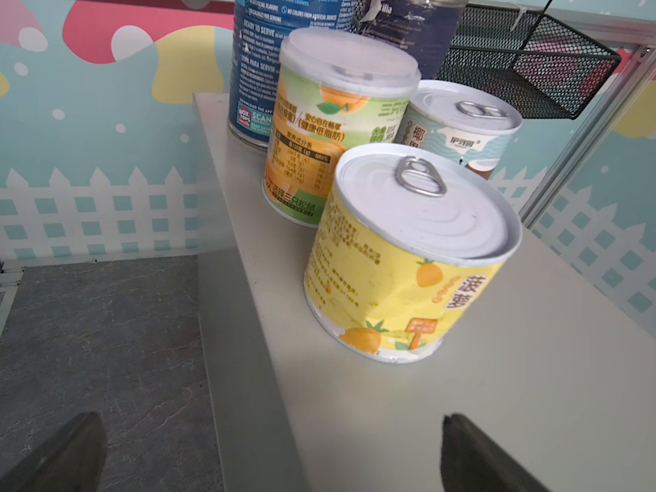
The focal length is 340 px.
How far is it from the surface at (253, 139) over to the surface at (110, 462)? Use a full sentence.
The surface at (253, 139) and the surface at (110, 462) are 39.6 centimeters apart.

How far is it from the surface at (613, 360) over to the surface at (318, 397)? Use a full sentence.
The surface at (613, 360) and the surface at (318, 397) are 15.7 centimeters apart.

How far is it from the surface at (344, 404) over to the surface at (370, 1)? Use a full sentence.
The surface at (344, 404) and the surface at (370, 1) are 25.4 centimeters apart.

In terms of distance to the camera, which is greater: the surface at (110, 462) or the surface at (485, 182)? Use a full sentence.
Given the surface at (110, 462) and the surface at (485, 182), the farther one from the lens is the surface at (110, 462).

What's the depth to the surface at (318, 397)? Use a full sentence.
The surface at (318, 397) sits 14.0 centimeters from the camera.

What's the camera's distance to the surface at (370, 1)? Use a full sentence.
The distance from the camera to the surface at (370, 1) is 25.5 centimeters.

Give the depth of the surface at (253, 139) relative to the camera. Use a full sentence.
Along the camera's viewing axis, the surface at (253, 139) is 26.0 centimeters out.

